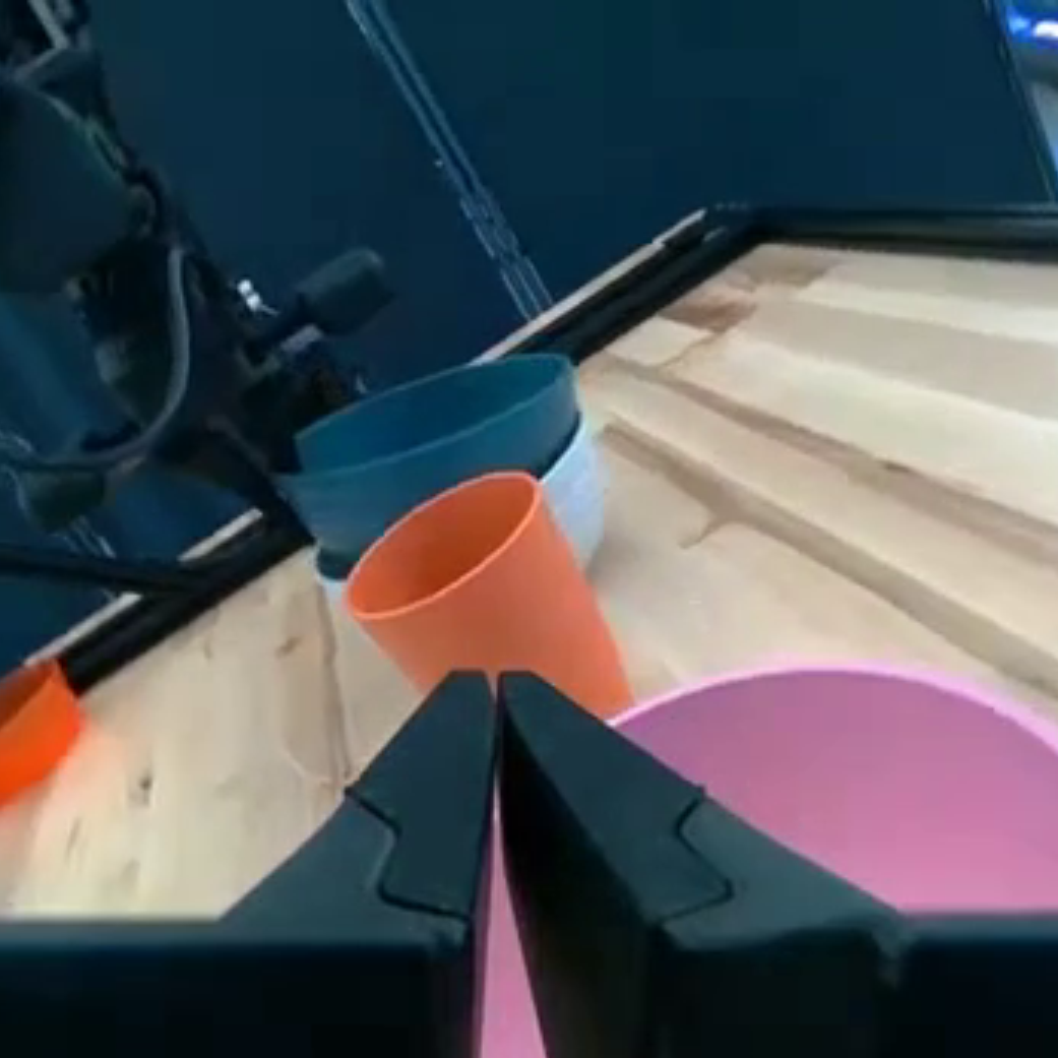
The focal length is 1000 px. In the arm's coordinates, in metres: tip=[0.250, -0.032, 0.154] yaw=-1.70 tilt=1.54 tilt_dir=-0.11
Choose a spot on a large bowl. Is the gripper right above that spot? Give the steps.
Large bowl: at (352, 501)
Where the gripper would land: below the image
Gap right in the image ~ -0.074 m
Gap up in the image ~ 0.303 m
Image right, in the arm's axes = (cos(yaw), sin(yaw)) = (cos(-1.70), sin(-1.70)) = (-0.129, -0.992)
Image up, in the arm's axes = (-sin(yaw), cos(yaw)) = (0.992, -0.129)
Move = gap right * image right + gap up * image up = -0.074 * (-0.129, -0.992) + 0.303 * (0.992, -0.129) = (0.310, 0.034) m
New position = tip + move = (0.250, -0.032) + (0.310, 0.034) = (0.560, 0.002) m
Length of the move = sqrt(0.310**2 + 0.034**2) = 0.312 m
Lined up (within 0.02 m)? 0.312 >= 0.02, so no
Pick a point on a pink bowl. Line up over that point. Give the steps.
Pink bowl: at (900, 775)
Where the gripper would land: below the image
Gap right in the image ~ 0.047 m
Gap up in the image ~ 0.089 m
Image right, in the arm's axes = (cos(yaw), sin(yaw)) = (cos(-1.70), sin(-1.70)) = (-0.129, -0.992)
Image up, in the arm's axes = (-sin(yaw), cos(yaw)) = (0.992, -0.129)
Move = gap right * image right + gap up * image up = 0.047 * (-0.129, -0.992) + 0.089 * (0.992, -0.129) = (0.082, -0.058) m
New position = tip + move = (0.250, -0.032) + (0.082, -0.058) = (0.332, -0.090) m
Length of the move = sqrt(0.082**2 + (-0.058)**2) = 0.100 m
Lined up before moving (within 0.02 m)? 0.100 >= 0.02, so no
